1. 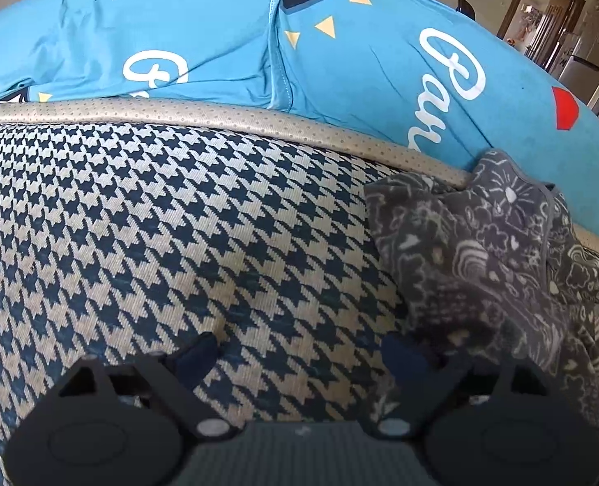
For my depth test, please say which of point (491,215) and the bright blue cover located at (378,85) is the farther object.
The bright blue cover located at (378,85)
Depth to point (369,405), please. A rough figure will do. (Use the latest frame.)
0.15 meters
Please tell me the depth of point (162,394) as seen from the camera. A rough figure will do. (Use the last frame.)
0.06 meters
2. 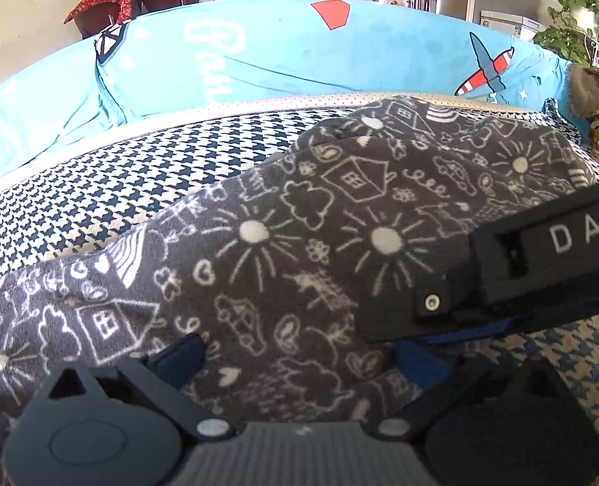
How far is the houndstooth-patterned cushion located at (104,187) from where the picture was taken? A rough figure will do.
0.27 meters
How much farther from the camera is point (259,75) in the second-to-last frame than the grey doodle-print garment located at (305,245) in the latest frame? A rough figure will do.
0.08 meters
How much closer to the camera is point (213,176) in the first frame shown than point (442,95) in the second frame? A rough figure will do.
0.21 meters
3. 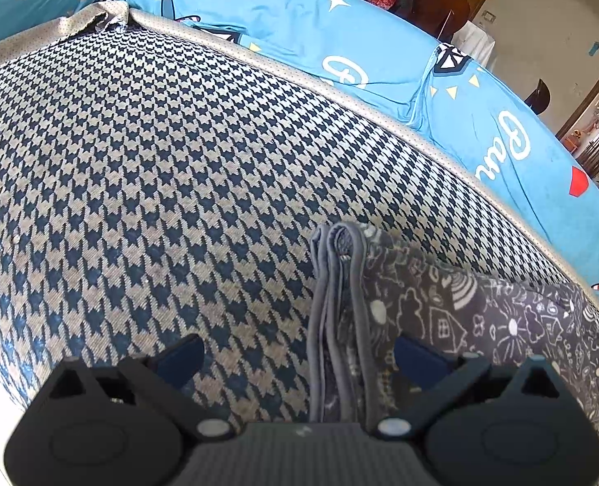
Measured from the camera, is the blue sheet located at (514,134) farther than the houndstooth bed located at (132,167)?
Yes
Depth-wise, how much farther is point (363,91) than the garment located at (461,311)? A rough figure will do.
0.21 meters
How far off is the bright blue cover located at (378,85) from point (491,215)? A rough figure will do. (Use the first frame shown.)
0.16 meters
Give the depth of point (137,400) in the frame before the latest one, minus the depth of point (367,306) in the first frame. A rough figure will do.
-0.11 meters
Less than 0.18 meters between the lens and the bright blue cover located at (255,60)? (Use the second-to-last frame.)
No
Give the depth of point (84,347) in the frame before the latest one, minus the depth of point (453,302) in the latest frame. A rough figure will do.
-0.11 meters
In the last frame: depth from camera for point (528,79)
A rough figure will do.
2.57 meters
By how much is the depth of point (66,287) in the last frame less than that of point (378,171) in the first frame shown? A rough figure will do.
0.10 meters
